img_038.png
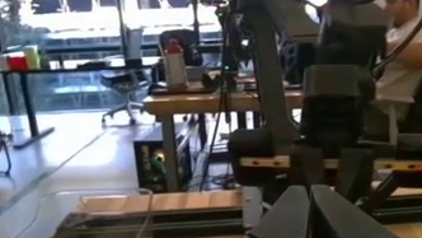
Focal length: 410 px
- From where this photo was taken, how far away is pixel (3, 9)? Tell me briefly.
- Depth: 15.6 feet.
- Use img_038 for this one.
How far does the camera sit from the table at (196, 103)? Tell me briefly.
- Its depth is about 6.3 feet.
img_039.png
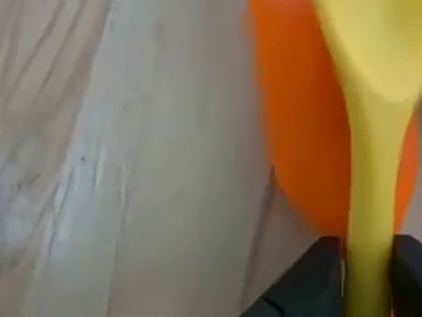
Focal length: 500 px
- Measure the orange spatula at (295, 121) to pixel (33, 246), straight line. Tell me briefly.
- Estimated: 0.2 feet.
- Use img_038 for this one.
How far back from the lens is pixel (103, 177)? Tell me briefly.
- Somewhere near 11.1 feet.
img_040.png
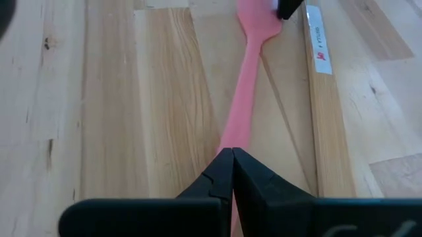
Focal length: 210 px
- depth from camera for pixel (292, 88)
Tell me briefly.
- About 0.5 feet.
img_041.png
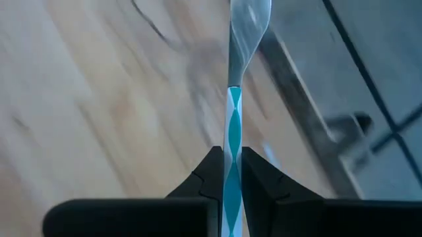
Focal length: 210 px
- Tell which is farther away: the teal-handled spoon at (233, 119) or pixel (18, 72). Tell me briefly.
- I'd go with pixel (18, 72).
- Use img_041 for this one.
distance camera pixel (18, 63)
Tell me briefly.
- The depth is 0.7 feet.
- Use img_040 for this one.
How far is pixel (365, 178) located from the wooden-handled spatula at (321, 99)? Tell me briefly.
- My estimate is 0.2 feet.
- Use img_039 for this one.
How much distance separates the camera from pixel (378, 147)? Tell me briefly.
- Maybe 0.3 feet.
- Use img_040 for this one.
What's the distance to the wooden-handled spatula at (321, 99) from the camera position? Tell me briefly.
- Approximately 0.5 feet.
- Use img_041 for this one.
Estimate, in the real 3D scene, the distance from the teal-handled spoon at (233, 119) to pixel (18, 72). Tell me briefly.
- Roughly 0.8 feet in a straight line.
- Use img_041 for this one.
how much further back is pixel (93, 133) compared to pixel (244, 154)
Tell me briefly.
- Around 0.5 feet, I think.
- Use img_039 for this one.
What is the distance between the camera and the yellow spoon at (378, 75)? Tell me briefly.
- Approximately 0.3 feet.
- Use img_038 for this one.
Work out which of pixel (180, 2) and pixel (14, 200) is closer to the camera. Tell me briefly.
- Pixel (14, 200), it seems.
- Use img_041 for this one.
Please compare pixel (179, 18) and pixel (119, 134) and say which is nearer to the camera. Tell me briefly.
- I'd say pixel (119, 134).
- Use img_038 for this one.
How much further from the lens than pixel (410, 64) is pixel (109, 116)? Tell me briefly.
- Looks like 9.4 feet.
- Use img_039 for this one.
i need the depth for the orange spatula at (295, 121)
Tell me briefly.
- Its depth is about 0.3 feet.
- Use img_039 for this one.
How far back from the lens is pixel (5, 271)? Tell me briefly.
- I'd say 0.4 feet.
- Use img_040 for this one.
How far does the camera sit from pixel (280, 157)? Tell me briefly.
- 0.4 feet or so.
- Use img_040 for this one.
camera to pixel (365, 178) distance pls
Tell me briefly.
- About 0.4 feet.
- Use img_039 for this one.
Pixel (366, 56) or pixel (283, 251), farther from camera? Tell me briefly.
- That's pixel (283, 251).
